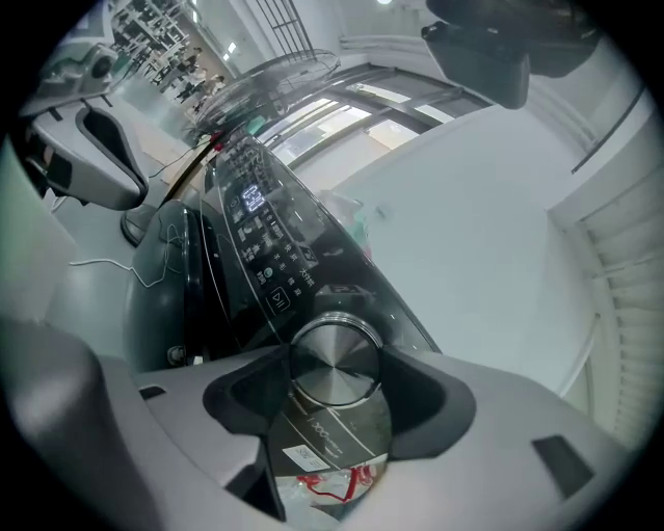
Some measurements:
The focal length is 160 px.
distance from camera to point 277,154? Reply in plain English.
The distance from the camera to point 277,154 is 204.1 centimeters.
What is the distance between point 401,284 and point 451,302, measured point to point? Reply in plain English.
Between point 401,284 and point 451,302, the distance is 32.5 centimeters.
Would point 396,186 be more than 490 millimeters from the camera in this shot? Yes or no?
Yes.
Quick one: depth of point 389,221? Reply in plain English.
Seen from the camera, point 389,221 lies at a depth of 98.3 centimeters.
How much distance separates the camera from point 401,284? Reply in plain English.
The range from the camera to point 401,284 is 88.0 centimeters.
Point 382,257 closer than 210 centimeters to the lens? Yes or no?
Yes.
